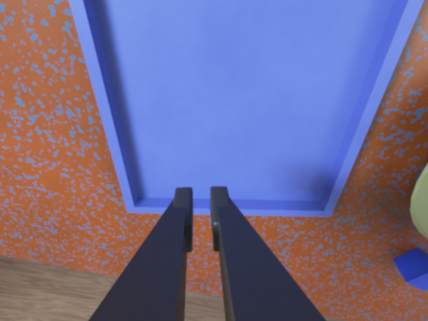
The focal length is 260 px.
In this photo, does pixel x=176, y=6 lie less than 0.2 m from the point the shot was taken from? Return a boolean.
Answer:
true
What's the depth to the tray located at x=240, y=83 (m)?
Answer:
The depth is 0.161 m.
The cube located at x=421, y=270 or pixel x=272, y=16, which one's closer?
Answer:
Pixel x=272, y=16 is in front.
